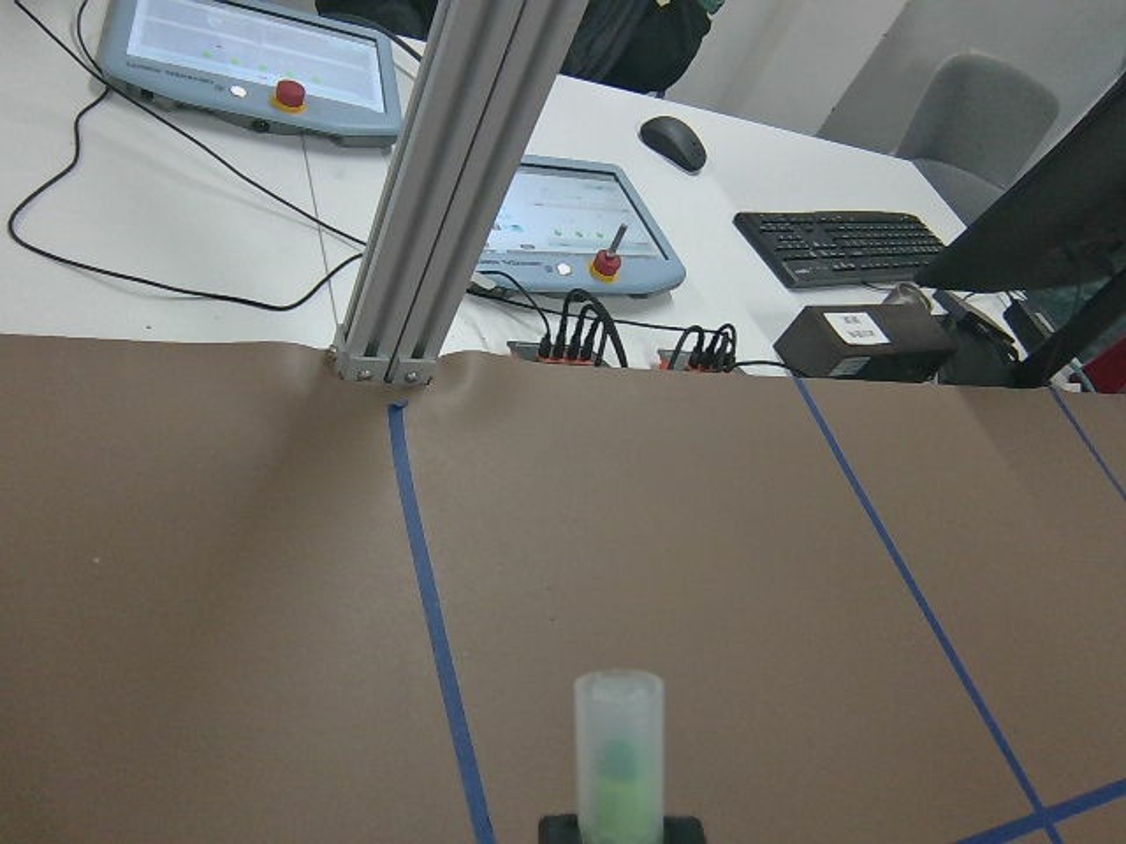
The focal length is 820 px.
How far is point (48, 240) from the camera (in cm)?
66.6
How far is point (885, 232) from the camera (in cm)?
133.6
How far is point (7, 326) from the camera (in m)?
0.60
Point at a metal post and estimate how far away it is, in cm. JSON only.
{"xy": [495, 53], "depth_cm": 40.9}
